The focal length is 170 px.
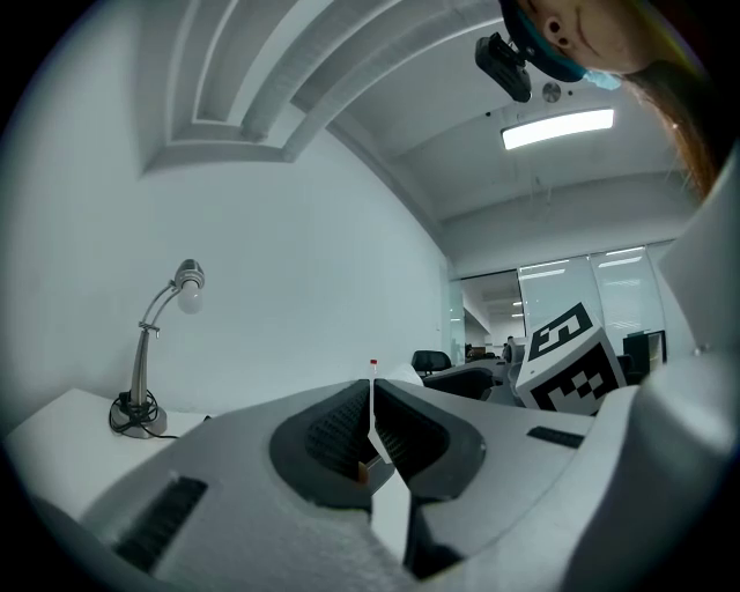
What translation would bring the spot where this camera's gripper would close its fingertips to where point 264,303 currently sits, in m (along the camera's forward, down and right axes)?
(0.466, -0.022, -0.394)

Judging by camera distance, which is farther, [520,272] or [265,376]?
[520,272]

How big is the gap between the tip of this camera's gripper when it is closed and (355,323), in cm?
80.1

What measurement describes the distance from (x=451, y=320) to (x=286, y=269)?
78.62 inches

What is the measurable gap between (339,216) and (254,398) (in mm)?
921

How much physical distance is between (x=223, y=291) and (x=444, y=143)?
2.467 meters

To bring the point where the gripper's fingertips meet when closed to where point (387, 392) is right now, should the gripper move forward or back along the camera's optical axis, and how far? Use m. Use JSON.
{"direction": "back", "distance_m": 0.025}

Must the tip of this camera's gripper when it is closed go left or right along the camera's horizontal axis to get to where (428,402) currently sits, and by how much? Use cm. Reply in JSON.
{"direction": "right", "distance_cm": 1.8}

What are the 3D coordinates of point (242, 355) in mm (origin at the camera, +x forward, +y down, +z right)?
(494, 205, -433)

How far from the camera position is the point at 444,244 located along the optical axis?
2672 mm

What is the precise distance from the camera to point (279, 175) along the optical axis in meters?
0.649

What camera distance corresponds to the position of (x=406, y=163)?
73.95 inches

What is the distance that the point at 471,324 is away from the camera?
428.3cm

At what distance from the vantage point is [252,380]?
50.3 centimetres

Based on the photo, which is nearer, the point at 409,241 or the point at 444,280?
the point at 409,241

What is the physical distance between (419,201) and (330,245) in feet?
6.388

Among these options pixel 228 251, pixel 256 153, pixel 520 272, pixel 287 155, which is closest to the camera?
pixel 228 251

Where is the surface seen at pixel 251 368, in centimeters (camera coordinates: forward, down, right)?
(50.8, 25.3, -41.1)

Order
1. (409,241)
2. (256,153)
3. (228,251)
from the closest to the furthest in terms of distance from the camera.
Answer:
(228,251), (256,153), (409,241)

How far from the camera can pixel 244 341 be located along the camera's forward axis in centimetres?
50.7

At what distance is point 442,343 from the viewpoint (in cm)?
179.9

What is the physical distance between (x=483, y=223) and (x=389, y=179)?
1.715 metres

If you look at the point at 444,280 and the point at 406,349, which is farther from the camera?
the point at 444,280

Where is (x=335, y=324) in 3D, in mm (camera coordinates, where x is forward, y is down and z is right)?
(807, 139, -165)

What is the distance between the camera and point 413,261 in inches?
58.51

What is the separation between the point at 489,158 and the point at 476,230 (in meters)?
1.062

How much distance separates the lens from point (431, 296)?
1702mm
